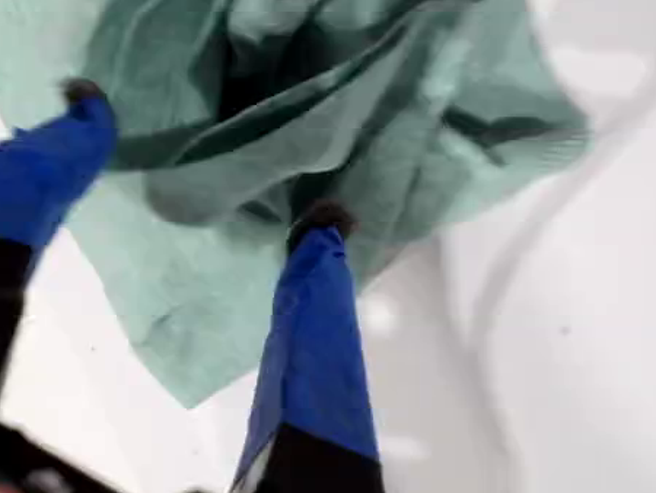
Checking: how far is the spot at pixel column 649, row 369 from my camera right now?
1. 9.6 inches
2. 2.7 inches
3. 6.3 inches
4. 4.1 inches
1. 9.6 inches
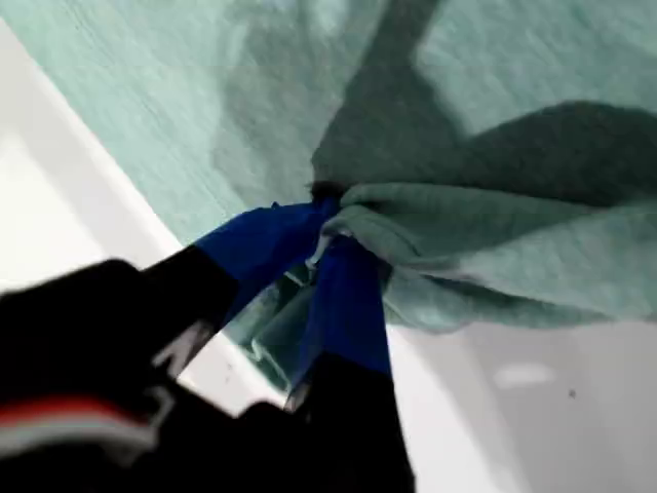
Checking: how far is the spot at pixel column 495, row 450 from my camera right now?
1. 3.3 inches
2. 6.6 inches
2. 6.6 inches
